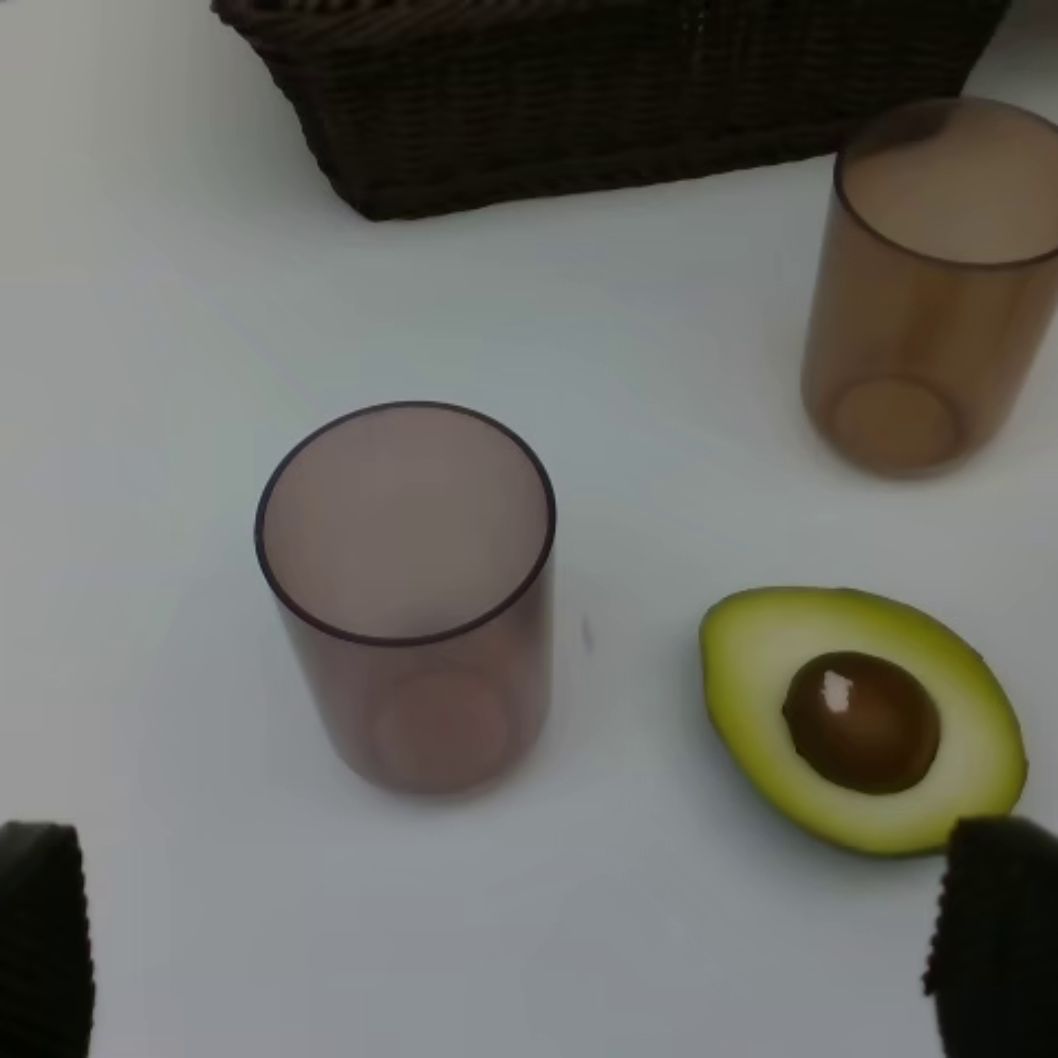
Query: Estimate how far from the lens the halved green avocado is.
Result: 34.1 cm
Query: Let's figure out how wide the halved green avocado is.
Result: 7.6 cm
Query: How far away from the viewer does the translucent brownish-pink cup sit?
Result: 39.7 cm
